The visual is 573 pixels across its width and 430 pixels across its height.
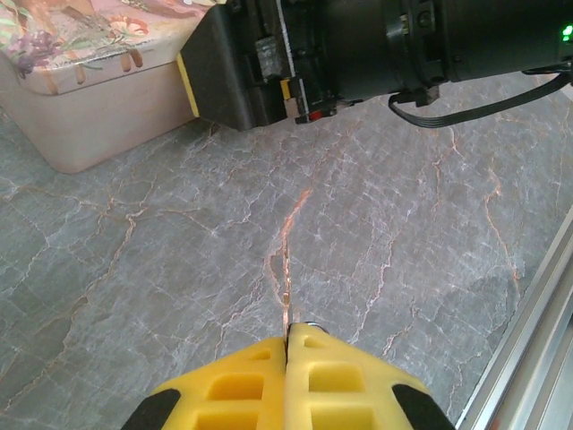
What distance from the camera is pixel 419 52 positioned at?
0.15 meters

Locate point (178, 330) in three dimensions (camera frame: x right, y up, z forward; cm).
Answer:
(-6.0, -6.6, 20.3)

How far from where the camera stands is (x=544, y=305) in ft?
1.06

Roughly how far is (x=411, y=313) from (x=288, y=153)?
158mm

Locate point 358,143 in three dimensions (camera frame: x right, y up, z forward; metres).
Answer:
(0.072, 0.068, 0.331)

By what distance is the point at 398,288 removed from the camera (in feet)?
0.89

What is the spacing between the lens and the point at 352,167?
0.31 m

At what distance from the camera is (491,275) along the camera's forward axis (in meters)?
0.31

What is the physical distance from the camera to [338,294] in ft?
0.82

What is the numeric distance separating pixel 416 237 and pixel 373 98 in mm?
160

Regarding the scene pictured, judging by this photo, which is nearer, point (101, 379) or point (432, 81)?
point (432, 81)

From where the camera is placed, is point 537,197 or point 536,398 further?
point 537,197

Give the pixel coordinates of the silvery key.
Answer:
(286,304)

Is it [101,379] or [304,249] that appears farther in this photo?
[304,249]

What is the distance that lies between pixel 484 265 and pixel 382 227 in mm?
108

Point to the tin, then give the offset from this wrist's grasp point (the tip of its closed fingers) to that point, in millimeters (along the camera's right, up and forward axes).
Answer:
[81,99], offset (-103, 93, 83)

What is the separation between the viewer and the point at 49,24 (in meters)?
0.17

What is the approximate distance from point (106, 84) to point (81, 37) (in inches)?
0.90

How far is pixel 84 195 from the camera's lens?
0.22 m
